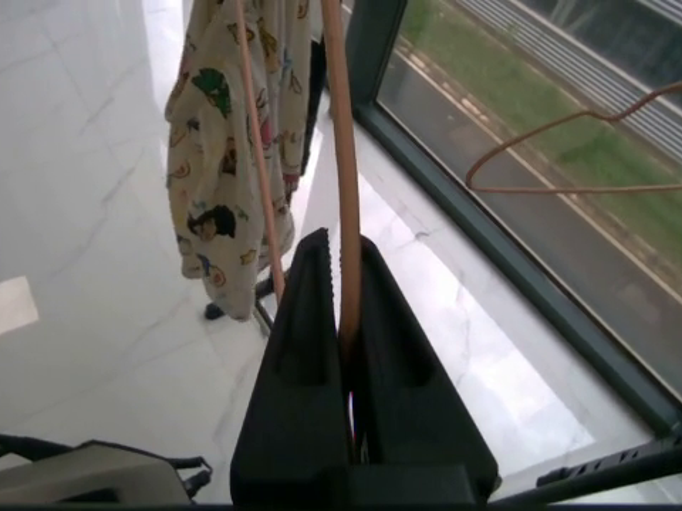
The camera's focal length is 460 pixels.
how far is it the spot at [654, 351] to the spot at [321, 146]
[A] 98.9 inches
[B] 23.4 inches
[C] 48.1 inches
[C] 48.1 inches
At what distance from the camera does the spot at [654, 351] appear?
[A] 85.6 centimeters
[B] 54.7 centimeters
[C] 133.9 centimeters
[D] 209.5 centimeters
[C] 133.9 centimeters
